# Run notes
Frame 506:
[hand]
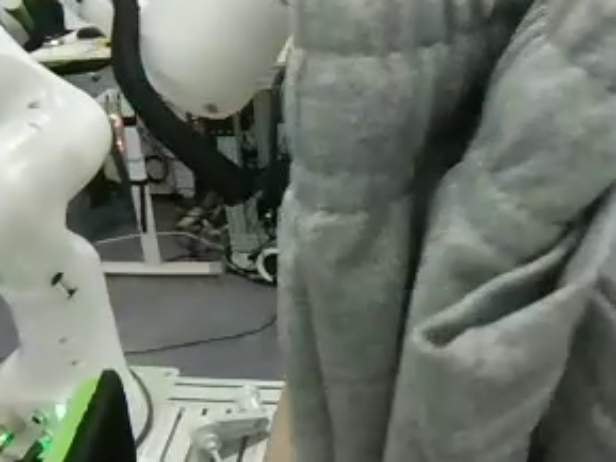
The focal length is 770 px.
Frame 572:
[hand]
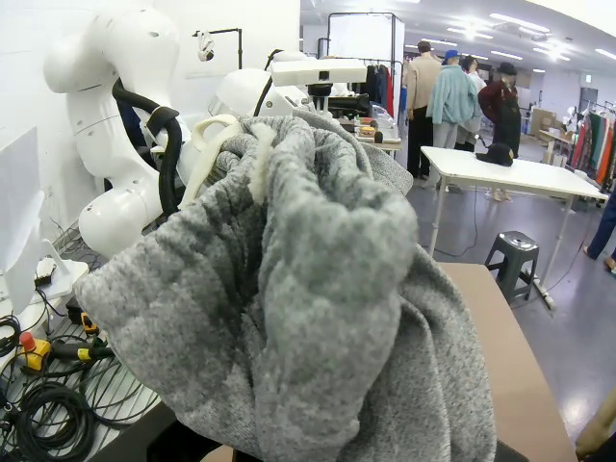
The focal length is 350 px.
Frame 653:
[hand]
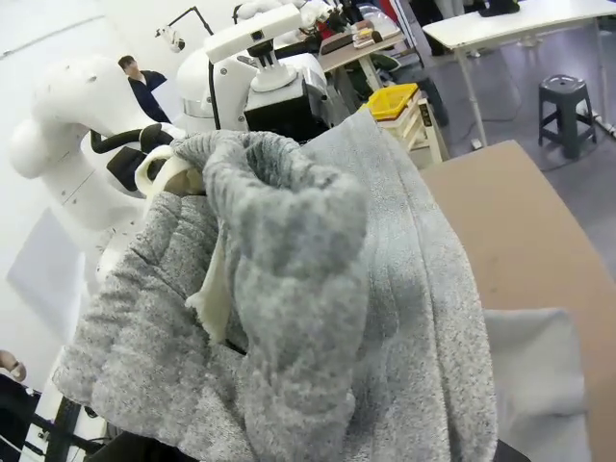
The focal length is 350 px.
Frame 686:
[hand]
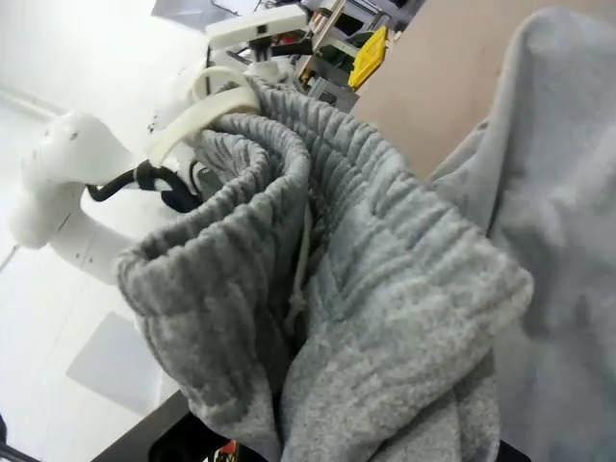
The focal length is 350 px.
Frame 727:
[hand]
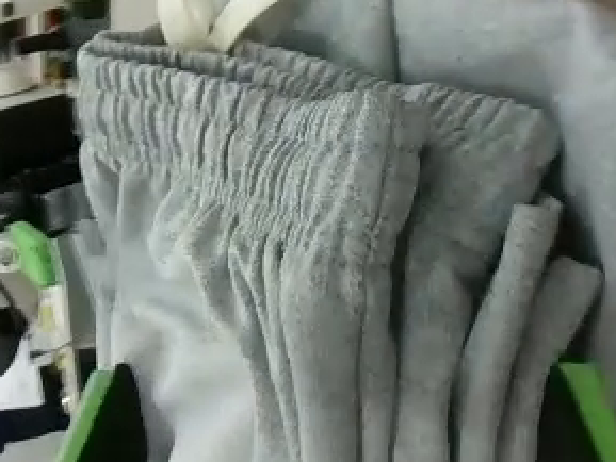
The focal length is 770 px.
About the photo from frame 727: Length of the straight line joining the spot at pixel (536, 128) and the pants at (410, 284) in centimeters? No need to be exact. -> approximately 4 centimetres
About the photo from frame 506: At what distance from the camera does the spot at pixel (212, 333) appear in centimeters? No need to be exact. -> approximately 249 centimetres
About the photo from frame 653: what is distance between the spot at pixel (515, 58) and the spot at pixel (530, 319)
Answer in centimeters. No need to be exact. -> approximately 365 centimetres
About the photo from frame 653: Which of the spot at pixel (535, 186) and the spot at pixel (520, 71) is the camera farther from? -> the spot at pixel (520, 71)
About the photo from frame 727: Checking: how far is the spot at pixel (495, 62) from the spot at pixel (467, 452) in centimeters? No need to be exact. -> approximately 10 centimetres
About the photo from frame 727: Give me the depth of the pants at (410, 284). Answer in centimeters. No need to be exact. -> approximately 16 centimetres
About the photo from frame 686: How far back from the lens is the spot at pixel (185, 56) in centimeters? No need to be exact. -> approximately 337 centimetres
